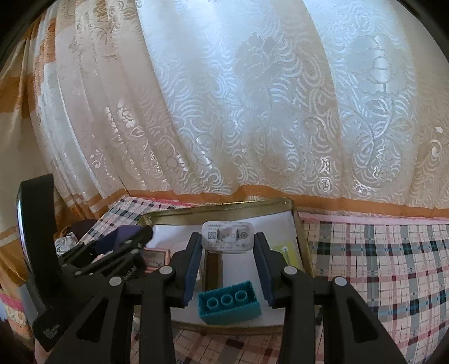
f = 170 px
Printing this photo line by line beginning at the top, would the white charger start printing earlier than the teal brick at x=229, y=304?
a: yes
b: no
a
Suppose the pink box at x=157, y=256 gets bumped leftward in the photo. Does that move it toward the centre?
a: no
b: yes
a
